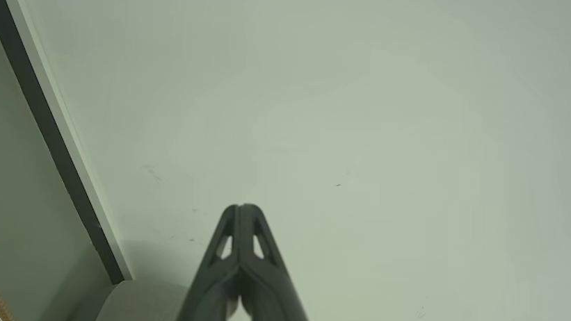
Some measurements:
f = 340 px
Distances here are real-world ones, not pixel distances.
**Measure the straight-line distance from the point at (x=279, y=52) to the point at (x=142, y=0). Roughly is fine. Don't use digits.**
twenty-three centimetres

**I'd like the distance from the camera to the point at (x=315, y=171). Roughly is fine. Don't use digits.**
sixty-one centimetres

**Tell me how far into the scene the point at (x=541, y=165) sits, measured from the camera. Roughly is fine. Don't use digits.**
sixty centimetres

